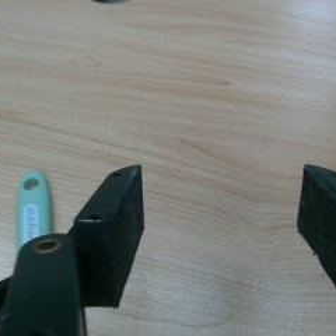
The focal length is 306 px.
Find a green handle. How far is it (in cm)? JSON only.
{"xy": [32, 210], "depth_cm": 14.4}
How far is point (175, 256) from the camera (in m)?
0.146
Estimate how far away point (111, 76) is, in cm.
20.8
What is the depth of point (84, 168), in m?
0.167
